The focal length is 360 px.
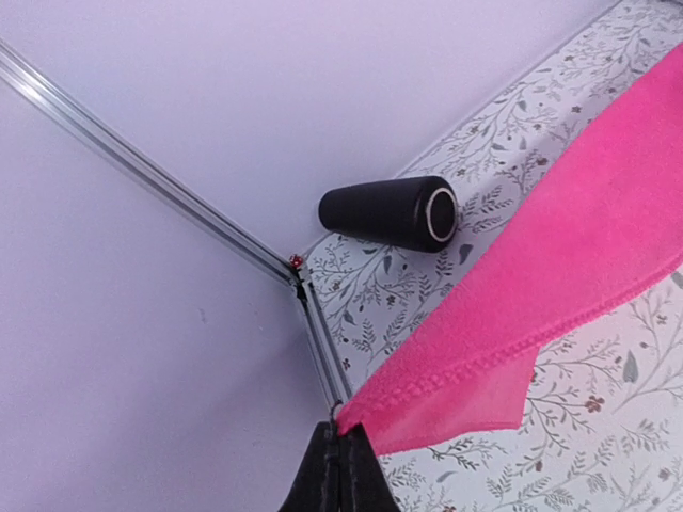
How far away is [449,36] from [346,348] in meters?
0.498

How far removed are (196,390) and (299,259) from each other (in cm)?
36.9

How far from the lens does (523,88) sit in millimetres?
526

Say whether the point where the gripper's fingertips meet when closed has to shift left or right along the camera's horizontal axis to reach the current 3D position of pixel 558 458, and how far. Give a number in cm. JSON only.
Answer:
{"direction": "right", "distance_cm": 20.8}

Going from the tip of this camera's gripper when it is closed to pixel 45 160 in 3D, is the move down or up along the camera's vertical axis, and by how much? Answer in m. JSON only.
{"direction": "up", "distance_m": 0.155}

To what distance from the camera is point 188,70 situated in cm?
41.8

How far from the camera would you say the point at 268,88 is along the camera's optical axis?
469 millimetres

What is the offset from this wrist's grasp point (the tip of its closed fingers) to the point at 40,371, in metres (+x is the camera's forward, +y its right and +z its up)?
(0.100, -0.218, -0.036)

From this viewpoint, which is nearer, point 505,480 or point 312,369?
point 505,480

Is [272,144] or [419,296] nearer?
[419,296]

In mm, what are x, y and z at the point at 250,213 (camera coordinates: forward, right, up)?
(590, -147, 62)

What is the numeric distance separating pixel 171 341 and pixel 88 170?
9.62 inches

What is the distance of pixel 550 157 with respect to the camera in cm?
43.6

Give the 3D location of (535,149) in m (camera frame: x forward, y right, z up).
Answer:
(0.457, 0.281, 0.145)

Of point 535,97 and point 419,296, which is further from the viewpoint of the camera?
point 535,97

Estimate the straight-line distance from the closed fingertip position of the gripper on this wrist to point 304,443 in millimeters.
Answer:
367

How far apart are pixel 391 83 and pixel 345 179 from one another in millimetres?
177

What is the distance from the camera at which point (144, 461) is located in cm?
22.3

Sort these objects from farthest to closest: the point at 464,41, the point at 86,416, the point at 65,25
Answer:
the point at 464,41 > the point at 65,25 > the point at 86,416

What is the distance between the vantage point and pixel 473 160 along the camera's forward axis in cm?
52.0

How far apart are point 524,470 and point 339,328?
315 millimetres

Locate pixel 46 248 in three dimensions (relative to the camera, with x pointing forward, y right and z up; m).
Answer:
(0.261, -0.269, 0.003)

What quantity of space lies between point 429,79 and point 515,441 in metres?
0.516

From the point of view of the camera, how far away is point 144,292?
1.153ft

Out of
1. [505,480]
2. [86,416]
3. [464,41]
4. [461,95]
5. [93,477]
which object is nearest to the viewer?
[93,477]

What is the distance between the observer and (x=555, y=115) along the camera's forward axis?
46.1 centimetres

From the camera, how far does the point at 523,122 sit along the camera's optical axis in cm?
49.4
